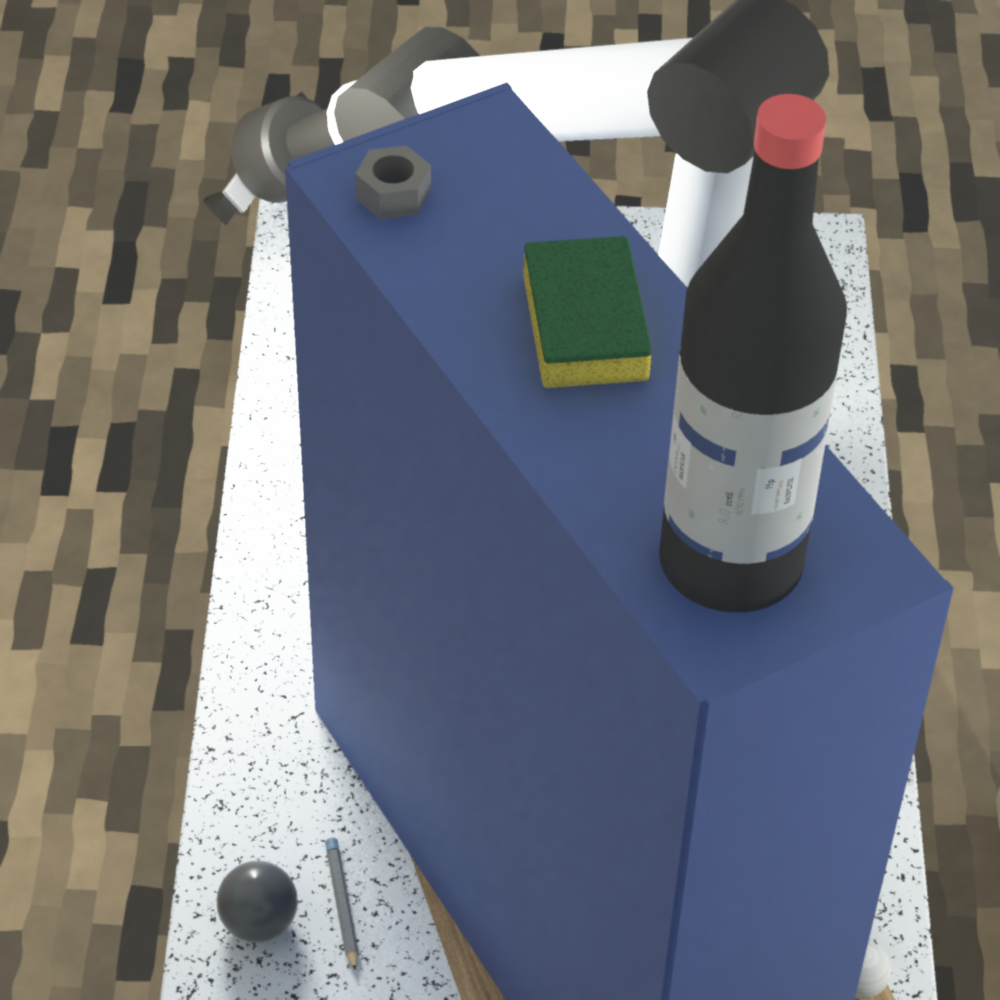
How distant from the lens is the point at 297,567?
6.793 feet

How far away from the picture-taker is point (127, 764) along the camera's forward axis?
10.039 feet

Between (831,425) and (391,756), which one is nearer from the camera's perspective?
(391,756)

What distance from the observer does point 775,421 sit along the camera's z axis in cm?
124.4

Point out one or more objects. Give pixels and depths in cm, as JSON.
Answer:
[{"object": "bottle", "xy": [755, 382], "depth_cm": 122.4}, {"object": "ball", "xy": [257, 901], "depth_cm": 181.0}]

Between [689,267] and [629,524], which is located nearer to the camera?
[629,524]

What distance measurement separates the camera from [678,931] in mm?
1478

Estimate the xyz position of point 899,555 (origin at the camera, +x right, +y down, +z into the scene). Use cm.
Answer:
(20.9, 2.9, 138.1)

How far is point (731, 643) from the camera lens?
4.400ft

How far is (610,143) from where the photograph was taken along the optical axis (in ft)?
12.397

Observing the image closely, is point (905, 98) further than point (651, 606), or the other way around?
point (905, 98)

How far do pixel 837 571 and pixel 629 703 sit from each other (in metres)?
0.131

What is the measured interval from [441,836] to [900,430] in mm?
1742

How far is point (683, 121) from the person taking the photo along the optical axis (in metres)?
1.787

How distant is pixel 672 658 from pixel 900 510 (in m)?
2.048

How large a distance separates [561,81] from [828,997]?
0.672 meters

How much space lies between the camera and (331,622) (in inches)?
72.80

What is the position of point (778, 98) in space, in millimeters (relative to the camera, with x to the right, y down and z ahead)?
(122, -176, 1158)
